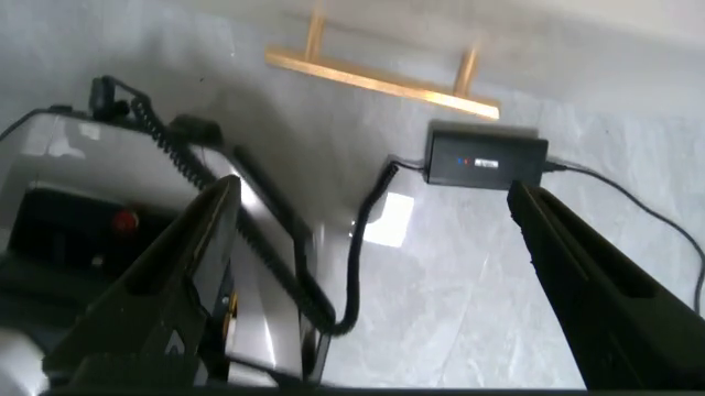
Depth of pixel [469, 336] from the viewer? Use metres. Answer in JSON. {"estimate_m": 0.830}
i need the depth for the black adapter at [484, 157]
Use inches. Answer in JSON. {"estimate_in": 26.6}
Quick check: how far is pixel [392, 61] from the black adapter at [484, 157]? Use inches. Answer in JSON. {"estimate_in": 9.7}
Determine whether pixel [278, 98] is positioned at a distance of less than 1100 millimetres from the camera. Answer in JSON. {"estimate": true}
